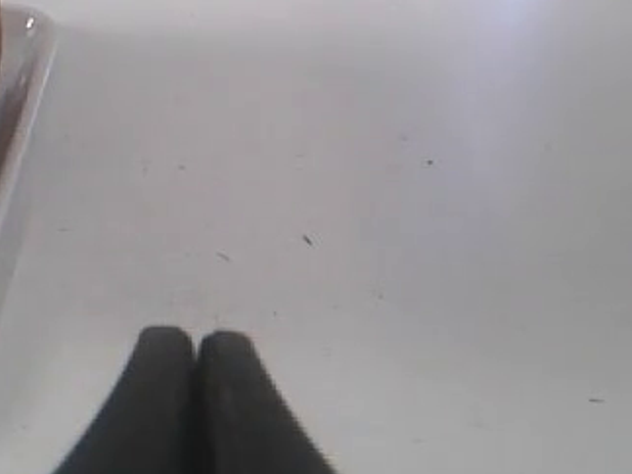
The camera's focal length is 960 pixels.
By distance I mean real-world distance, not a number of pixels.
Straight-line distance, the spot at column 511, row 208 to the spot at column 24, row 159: 200 mm.
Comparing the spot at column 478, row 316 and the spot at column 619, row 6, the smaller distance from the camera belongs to the spot at column 478, row 316.
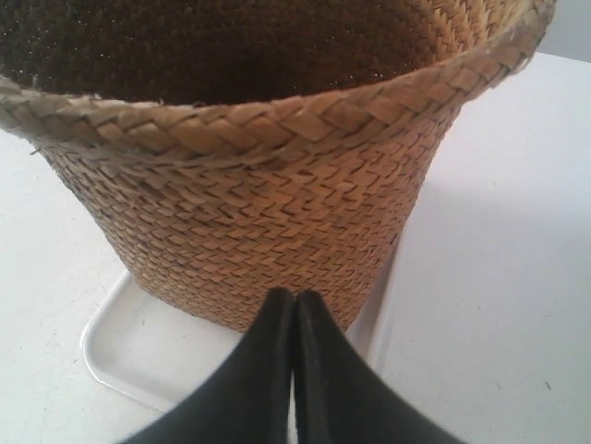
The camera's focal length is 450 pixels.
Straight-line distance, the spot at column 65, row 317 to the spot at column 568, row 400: 360 mm.
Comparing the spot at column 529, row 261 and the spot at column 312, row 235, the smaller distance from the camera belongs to the spot at column 312, row 235.
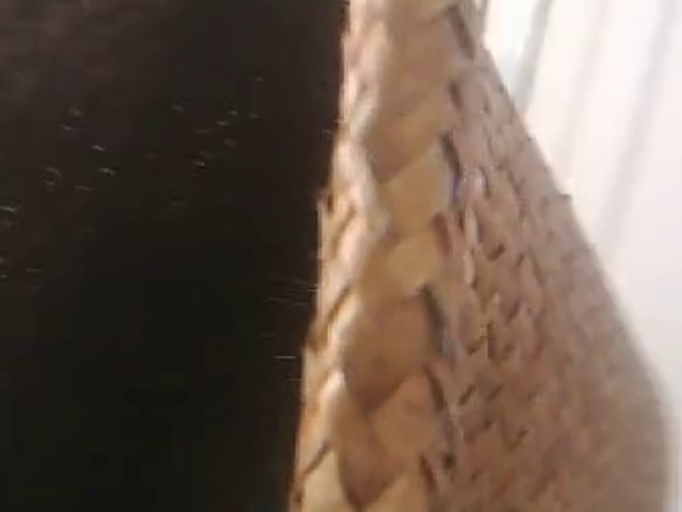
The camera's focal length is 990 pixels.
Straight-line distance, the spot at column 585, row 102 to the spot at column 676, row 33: 99 mm.
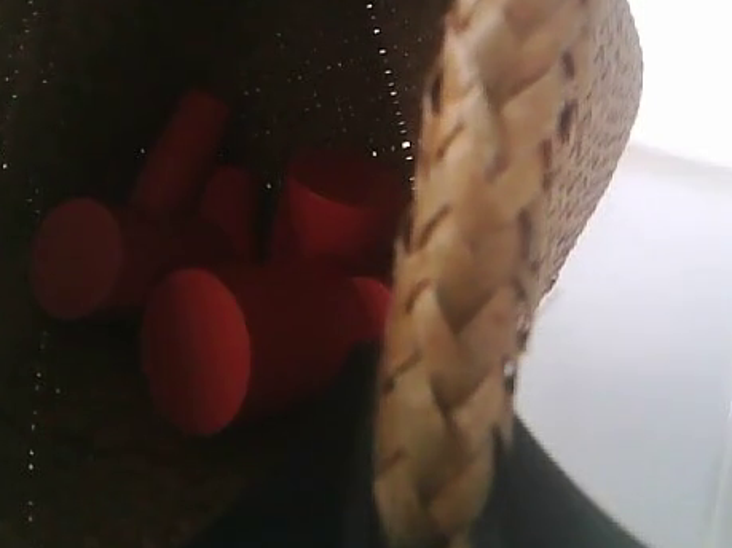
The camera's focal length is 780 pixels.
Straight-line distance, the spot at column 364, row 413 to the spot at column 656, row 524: 268 mm.
